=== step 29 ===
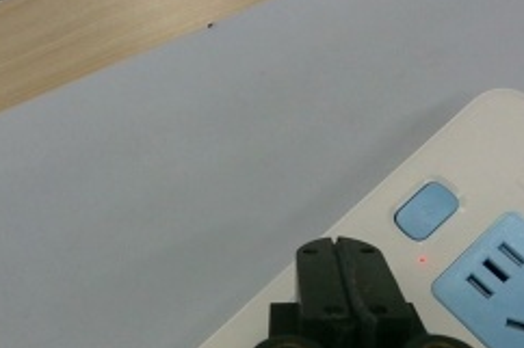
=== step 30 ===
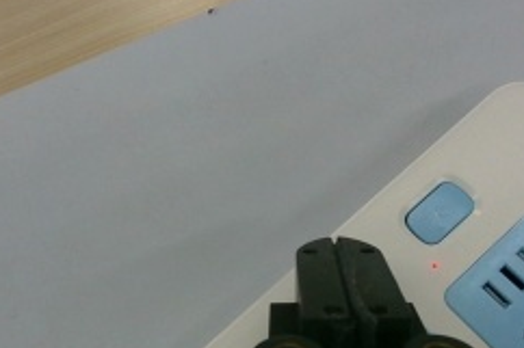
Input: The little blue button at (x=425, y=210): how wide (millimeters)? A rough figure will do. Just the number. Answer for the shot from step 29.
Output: 12
